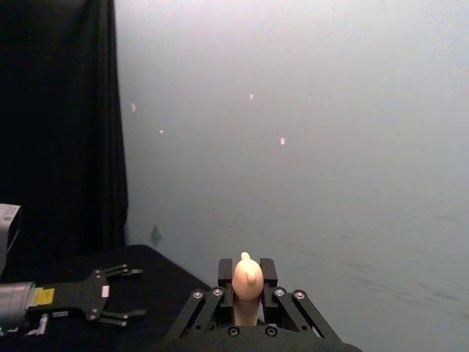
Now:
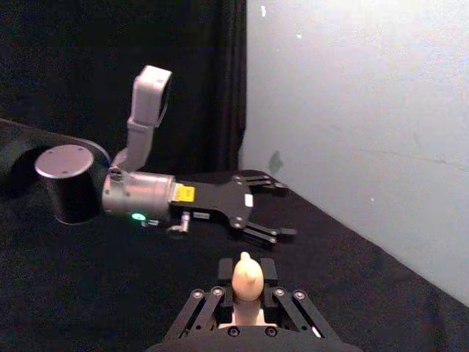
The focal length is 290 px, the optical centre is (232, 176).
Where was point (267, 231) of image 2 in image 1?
[120, 316]
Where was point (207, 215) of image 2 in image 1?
[66, 313]
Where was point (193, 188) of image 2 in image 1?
[52, 290]
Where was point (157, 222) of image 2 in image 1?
[16, 328]
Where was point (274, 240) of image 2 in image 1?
[125, 324]
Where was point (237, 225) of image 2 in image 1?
[92, 317]
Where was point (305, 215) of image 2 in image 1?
[179, 284]
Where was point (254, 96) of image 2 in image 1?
[133, 177]
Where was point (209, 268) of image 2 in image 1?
out of view
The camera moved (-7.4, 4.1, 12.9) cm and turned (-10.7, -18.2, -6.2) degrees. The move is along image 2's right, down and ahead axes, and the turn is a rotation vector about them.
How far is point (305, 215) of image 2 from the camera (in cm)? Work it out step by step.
Same point in image 1: (179, 284)
Lens distortion: small
Without the rotation = (179, 284) rotated by (10.7, 18.2, 6.2) degrees = (264, 224)
Parallax in x = 264 - 305 = -41 px
Pixels from centre = 264 - 232 = 32 px
Depth = (focal length * move right - pixels from centre * move ahead) / parallax = (290 * (-7.4) - 32 * 12.9) / (-41) = (-2146 - 412.8) / (-41) = -2558.8 / (-41) = 62.4 cm
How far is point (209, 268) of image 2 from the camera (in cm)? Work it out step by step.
Same point in image 1: out of view, so can't triangulate
Depth by eye: about 43.2 cm
